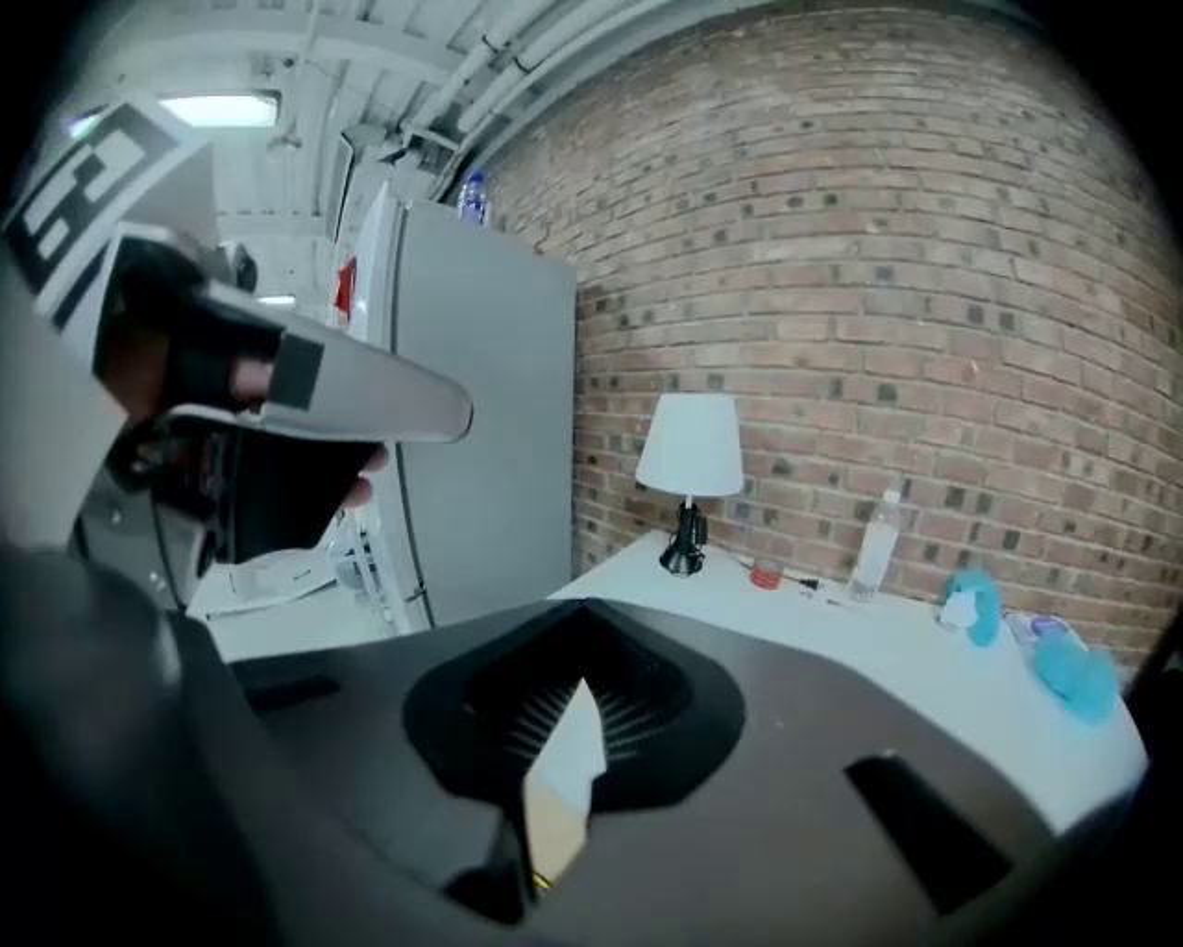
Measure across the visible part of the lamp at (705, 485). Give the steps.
Physical size: about 17.7 cm
Edges: (646, 485), (742, 485)
Apparent size = 742 - 646 = 96 px
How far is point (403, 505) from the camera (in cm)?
49.7
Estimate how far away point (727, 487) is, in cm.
45.7
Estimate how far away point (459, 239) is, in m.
0.470
